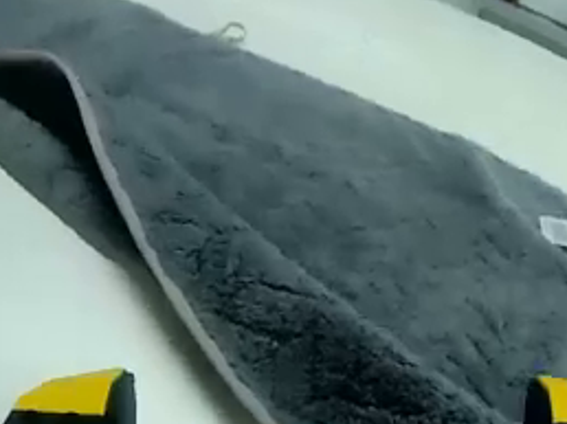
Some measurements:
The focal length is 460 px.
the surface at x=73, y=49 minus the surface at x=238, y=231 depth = 0.136 m
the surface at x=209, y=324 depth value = 0.163 m
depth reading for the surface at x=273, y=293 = 0.167 m
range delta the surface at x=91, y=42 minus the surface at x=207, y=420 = 0.191 m
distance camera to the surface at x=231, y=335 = 0.161 m
